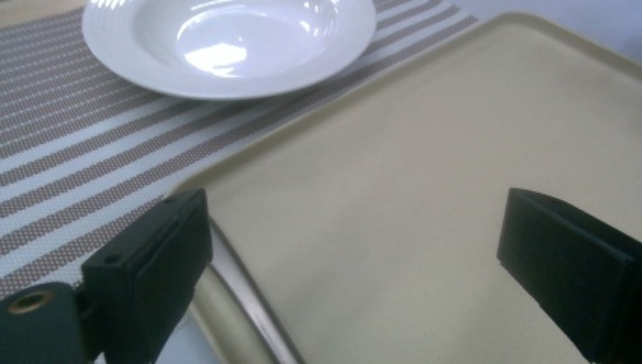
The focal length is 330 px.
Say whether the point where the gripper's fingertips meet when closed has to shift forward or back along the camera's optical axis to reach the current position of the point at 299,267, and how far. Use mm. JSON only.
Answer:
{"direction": "forward", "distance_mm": 54}

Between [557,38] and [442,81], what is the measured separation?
0.14m

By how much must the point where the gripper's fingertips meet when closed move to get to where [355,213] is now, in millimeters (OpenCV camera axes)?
(10, 10, 74)

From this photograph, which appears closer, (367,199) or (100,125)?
(367,199)

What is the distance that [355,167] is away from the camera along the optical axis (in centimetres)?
20.5

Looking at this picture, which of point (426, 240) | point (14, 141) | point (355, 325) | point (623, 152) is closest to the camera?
point (355, 325)

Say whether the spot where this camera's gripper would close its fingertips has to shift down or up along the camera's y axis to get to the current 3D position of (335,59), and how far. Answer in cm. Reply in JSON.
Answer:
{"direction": "up", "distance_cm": 9.0}

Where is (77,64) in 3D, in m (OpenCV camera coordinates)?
(-0.185, -0.090, 0.248)

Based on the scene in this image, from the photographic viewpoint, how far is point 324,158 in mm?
207

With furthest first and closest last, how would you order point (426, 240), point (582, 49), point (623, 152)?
point (582, 49), point (623, 152), point (426, 240)

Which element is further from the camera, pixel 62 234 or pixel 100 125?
pixel 100 125

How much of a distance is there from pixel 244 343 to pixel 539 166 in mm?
211

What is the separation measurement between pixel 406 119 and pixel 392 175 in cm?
5.2

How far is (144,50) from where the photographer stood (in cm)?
22.5

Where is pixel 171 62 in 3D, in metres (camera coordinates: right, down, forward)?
(-0.109, -0.087, 0.238)

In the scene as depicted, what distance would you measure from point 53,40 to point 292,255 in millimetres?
268

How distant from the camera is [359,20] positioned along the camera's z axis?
0.25 meters

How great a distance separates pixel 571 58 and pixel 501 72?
0.262 feet

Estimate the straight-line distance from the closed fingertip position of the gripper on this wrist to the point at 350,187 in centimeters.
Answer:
8.3

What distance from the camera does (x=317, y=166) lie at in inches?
8.02

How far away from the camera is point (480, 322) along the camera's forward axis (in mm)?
159

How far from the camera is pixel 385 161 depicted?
0.21m

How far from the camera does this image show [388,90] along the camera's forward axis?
0.810ft

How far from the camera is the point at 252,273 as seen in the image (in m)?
0.16

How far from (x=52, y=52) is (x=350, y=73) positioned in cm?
23.3

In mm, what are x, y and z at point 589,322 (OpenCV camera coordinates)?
(54, 28, 66)

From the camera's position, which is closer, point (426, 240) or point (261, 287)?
point (261, 287)
